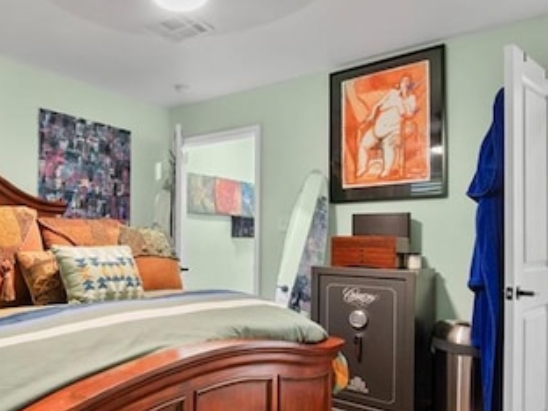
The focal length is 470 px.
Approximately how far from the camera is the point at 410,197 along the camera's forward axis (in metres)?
3.31

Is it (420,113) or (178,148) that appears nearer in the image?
(420,113)

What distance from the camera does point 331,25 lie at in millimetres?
2931

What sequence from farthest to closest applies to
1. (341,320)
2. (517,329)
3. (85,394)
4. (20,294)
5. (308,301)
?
(308,301)
(341,320)
(517,329)
(20,294)
(85,394)

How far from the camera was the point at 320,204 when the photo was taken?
3.61m

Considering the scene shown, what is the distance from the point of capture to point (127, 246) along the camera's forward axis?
2.36 m

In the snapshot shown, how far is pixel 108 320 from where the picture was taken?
4.36 feet

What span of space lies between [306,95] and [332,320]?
5.49 ft

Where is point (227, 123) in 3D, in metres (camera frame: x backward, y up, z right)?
(-4.07, 0.68, -0.43)

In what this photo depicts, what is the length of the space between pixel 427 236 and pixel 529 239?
65cm

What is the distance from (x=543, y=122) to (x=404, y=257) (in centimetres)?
100

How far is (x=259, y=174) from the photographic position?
389 centimetres

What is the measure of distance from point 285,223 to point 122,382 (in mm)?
2836

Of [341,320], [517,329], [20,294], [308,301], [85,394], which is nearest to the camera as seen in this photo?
[85,394]

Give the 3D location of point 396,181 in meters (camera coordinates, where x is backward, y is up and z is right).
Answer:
(-3.36, 0.14, 0.75)

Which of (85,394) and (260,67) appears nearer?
(85,394)

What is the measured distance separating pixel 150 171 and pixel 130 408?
10.6 feet

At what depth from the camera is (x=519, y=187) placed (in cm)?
257

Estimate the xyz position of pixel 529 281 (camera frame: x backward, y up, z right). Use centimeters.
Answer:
(-269, -40, 123)

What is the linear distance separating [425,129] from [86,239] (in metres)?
2.21

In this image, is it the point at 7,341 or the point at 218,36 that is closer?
the point at 7,341

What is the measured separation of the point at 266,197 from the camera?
385 centimetres

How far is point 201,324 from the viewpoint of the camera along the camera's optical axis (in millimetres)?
1461
